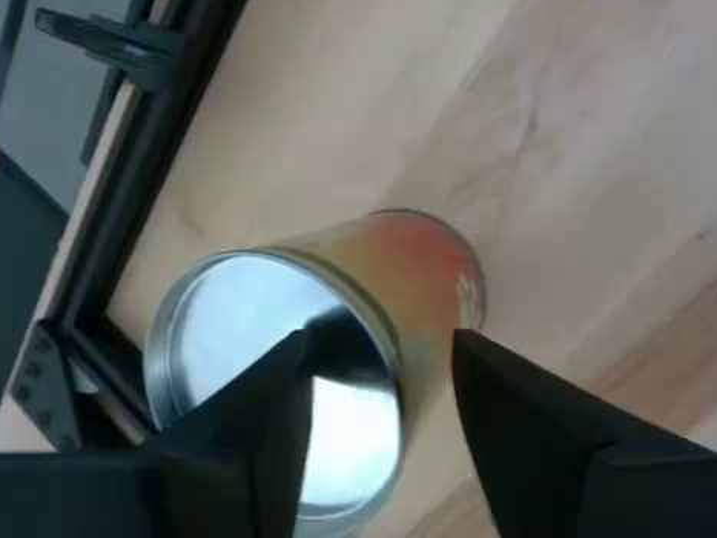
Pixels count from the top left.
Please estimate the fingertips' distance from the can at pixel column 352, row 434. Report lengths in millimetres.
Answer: Roughly 20 mm.
